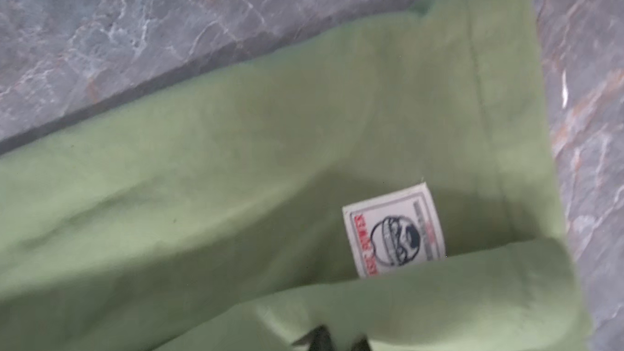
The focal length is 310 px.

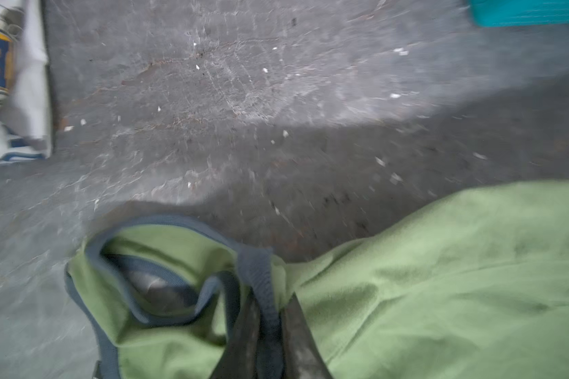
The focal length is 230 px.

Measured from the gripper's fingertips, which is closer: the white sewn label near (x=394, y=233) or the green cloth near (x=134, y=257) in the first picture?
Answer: white sewn label
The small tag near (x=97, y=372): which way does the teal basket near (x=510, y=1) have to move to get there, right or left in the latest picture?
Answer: left
